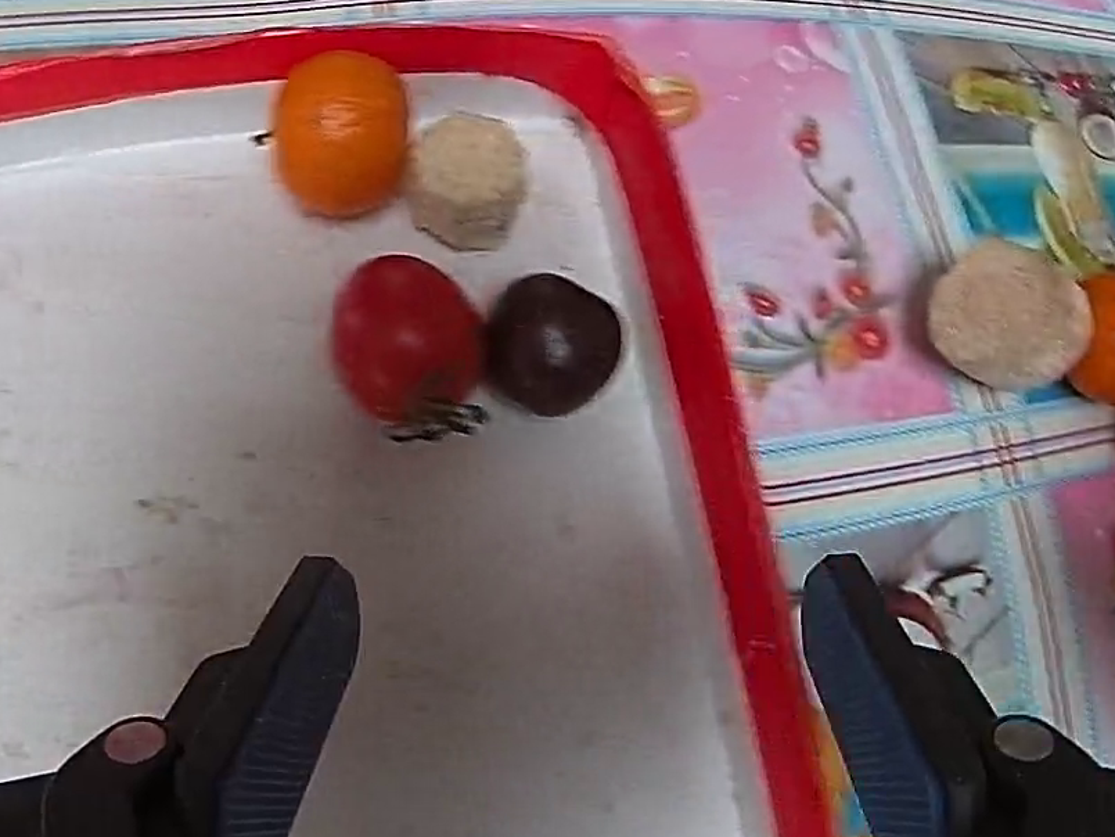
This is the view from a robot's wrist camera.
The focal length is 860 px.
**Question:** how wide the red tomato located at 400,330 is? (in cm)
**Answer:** 2.8cm

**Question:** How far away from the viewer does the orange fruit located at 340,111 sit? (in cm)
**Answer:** 16.4cm

